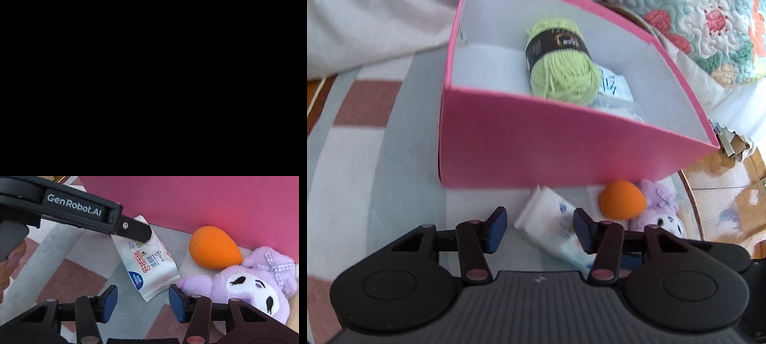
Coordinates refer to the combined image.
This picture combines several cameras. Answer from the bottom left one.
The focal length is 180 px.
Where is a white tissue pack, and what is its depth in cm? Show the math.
Location: (147, 264)
Edges: (126, 270), (167, 250)
Size in pixels = √((167 − 126)² + (270 − 250)²) = 46 px
True size ≈ 4.3 cm
Distance = focal length × true size ÷ size in pixels = 180 × 4.3 ÷ 46 = 16.8 cm
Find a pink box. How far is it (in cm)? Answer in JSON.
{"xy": [216, 190], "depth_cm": 13.1}
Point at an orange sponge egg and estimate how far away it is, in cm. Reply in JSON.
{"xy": [212, 250], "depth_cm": 15.1}
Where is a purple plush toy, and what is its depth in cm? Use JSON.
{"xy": [253, 286], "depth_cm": 11.6}
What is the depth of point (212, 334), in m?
0.129
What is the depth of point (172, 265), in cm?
15.8
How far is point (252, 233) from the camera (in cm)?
15.1
